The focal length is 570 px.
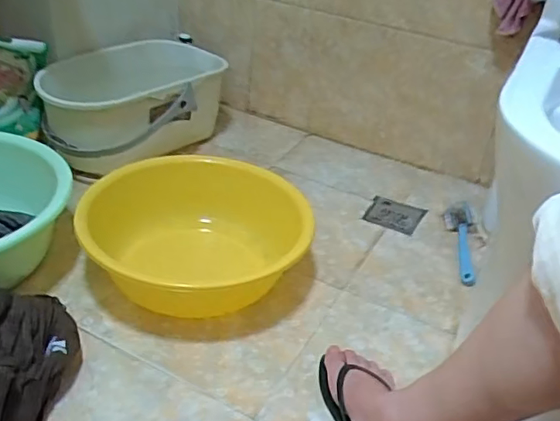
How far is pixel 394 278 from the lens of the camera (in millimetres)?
948

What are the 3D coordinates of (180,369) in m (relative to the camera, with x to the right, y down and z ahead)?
(-0.129, 0.207, 0.738)

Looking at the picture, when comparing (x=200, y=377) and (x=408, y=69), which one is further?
(x=408, y=69)

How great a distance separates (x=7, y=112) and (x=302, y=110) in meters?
0.590

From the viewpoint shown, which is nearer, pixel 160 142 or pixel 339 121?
pixel 160 142

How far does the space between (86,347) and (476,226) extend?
0.720 meters

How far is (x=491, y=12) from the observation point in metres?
1.058

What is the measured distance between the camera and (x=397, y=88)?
1.169 meters

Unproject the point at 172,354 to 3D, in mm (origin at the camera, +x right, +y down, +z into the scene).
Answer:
(-144, 191, 755)

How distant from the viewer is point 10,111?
100.2cm

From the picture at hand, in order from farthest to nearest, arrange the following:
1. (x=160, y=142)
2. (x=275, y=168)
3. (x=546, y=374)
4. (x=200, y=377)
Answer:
(x=275, y=168) > (x=160, y=142) > (x=200, y=377) > (x=546, y=374)

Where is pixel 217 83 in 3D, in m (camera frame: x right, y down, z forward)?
(-0.135, -0.276, 1.229)

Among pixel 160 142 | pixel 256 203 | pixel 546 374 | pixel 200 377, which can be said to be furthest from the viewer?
pixel 160 142

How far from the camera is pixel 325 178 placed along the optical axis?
3.775ft

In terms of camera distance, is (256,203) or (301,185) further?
(301,185)

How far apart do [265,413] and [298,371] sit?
8.2 cm

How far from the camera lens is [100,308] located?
802 millimetres

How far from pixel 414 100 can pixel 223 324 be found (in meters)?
0.648

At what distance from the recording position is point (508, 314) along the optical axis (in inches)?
18.67

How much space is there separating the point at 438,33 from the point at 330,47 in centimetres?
21.1

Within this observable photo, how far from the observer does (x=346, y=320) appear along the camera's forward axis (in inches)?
33.41

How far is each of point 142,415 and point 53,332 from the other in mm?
155

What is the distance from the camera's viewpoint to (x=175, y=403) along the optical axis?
0.692 m
